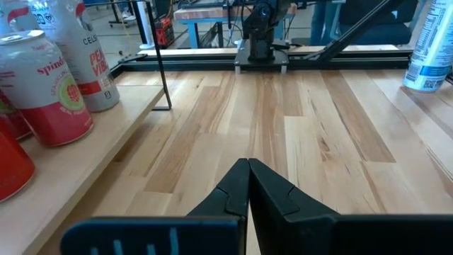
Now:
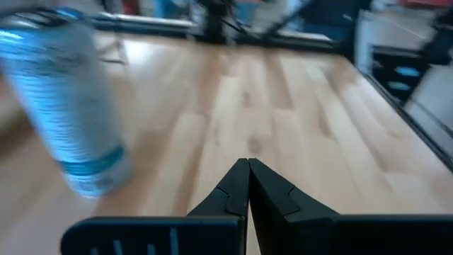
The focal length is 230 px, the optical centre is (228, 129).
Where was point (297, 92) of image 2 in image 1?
[386, 130]
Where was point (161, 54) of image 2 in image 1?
[205, 92]
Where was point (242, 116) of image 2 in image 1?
[326, 177]
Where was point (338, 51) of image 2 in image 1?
hidden
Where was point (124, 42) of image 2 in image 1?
[167, 82]
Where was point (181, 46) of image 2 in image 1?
[227, 80]
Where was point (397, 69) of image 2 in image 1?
out of view
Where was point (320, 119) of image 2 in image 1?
[438, 173]
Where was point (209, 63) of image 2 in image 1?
[263, 99]
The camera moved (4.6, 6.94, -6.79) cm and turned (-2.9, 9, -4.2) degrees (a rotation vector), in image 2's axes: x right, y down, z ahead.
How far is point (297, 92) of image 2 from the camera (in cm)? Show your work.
Match in image 1: (386, 130)
Lens distortion: small
Corrected for the turn = (386, 130) rotated by (2.9, -9, 4.2) degrees = (338, 128)
Shift in x = 338 - 297 = 41 px
Pixels from centre = 338 - 228 = 110 px
Depth = (focal length · move right - pixels from centre · move ahead) / shift = (230 · 4.6 - 110 · (-6.79)) / 41 = (1058 - (-746.9)) / 41 = 1804.9 / 41 = 44.0 cm
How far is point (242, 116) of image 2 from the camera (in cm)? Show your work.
Match in image 1: (326, 177)
Lens distortion: small
Corrected for the turn = (326, 177) rotated by (2.9, -9, 4.2) degrees = (282, 168)
Shift in y = 168 - 116 = 52 px
Pixels from centre = 168 - 129 = 39 px
Depth = (focal length · move down - pixels from centre · move ahead) / shift = (230 · 6.94 - 39 · (-6.79)) / 52 = (1596.2 - (-264.81)) / 52 = 1861.01 / 52 = 35.8 cm
